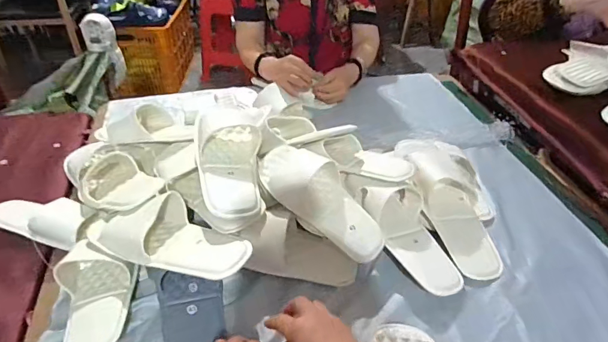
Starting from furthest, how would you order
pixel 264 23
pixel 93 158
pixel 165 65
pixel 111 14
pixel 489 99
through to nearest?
pixel 165 65, pixel 111 14, pixel 264 23, pixel 489 99, pixel 93 158

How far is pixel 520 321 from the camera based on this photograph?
58.8 cm

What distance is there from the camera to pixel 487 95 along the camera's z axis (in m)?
1.072

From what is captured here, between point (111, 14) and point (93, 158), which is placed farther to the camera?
point (111, 14)

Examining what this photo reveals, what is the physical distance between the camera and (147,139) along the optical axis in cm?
78.9

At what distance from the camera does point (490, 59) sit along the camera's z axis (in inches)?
43.05

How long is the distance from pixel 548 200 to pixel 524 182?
62 mm

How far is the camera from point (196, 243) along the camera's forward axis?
1.900 ft

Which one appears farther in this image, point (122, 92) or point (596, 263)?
point (122, 92)

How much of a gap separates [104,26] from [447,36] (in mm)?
1977

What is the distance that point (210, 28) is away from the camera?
2.428 m

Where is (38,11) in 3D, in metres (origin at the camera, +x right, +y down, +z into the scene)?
(-1.395, -0.837, 2.189)

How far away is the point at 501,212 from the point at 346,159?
30.1cm

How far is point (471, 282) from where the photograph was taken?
0.633 metres

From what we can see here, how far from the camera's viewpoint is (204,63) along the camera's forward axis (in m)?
2.530

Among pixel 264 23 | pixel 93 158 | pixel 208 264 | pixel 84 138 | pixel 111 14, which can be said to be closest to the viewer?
pixel 208 264

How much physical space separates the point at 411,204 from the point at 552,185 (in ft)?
1.097

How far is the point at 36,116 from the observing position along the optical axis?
954mm

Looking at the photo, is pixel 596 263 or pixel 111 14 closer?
pixel 596 263

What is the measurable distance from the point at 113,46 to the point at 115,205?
0.904 m

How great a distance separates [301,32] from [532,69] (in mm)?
619

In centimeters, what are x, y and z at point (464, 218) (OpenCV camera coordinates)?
(27.3, 8.0, 70.8)

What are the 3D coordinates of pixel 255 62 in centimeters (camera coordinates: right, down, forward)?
(-12.6, -28.0, 107.6)
